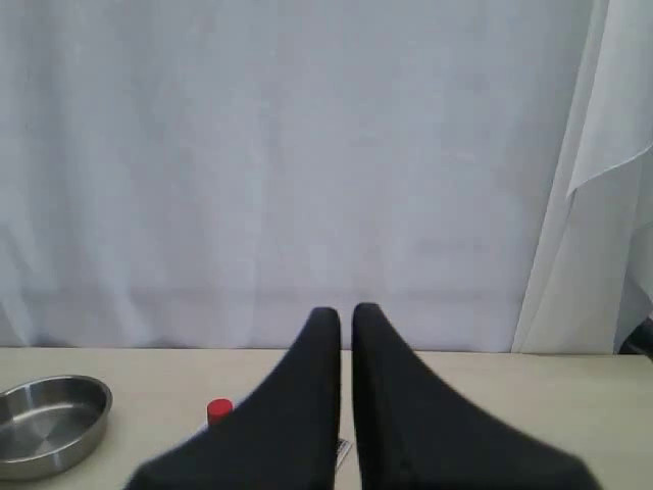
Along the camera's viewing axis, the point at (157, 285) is 89 cm out.
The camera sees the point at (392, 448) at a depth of 6 cm.
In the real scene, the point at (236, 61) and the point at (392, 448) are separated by 76 cm, point to point.
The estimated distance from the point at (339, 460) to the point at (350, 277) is 30 cm.
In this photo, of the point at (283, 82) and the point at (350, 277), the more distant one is the point at (350, 277).
